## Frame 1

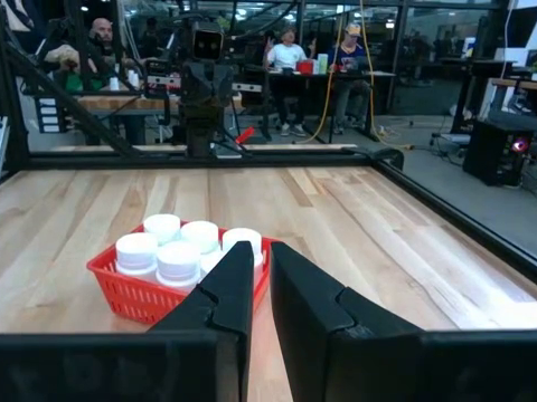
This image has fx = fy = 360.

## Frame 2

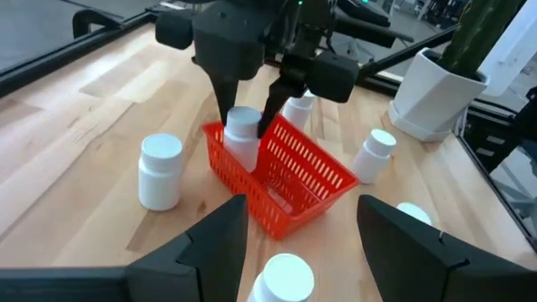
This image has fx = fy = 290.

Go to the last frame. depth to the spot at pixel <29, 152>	0.3 m
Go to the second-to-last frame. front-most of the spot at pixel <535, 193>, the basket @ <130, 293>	the basket @ <130, 293>
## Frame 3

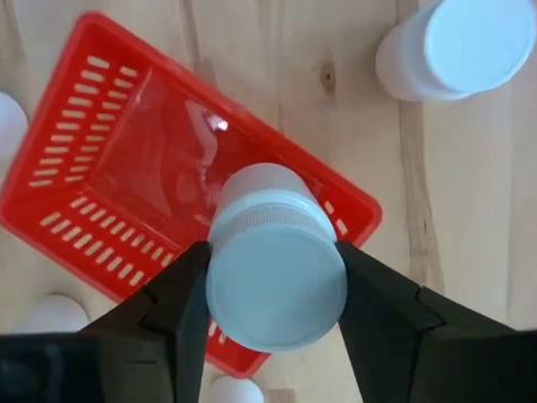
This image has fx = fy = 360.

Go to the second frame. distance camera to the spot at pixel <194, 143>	0.4 m
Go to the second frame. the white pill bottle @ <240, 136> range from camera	0.3 m
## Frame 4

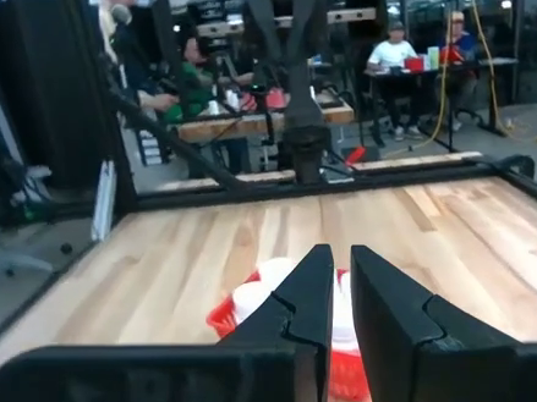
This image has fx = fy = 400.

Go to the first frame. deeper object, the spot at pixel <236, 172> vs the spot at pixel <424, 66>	the spot at pixel <424, 66>
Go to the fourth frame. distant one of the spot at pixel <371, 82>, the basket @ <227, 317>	the spot at pixel <371, 82>
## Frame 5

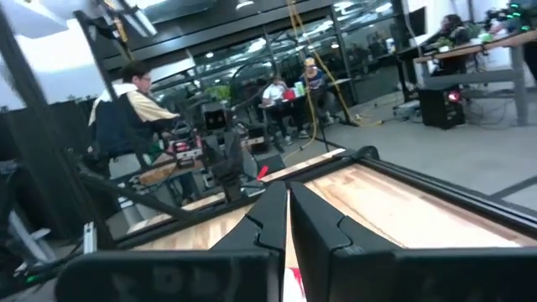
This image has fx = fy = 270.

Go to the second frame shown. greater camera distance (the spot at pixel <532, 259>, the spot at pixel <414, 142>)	the spot at pixel <414, 142>
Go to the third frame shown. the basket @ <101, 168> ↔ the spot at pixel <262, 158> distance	0.1 m
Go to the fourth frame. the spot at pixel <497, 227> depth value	0.5 m
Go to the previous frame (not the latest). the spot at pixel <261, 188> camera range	0.8 m
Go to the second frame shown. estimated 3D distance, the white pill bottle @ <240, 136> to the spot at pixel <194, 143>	0.1 m
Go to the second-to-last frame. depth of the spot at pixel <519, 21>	4.4 m
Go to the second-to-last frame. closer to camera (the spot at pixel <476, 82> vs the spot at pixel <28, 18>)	the spot at pixel <28, 18>
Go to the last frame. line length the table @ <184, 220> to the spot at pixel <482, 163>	2.6 m
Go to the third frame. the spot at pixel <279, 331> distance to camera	0.1 m
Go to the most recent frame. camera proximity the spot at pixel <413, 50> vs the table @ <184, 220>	the table @ <184, 220>
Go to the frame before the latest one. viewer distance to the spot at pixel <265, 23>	0.4 m
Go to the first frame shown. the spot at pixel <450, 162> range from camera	4.2 m
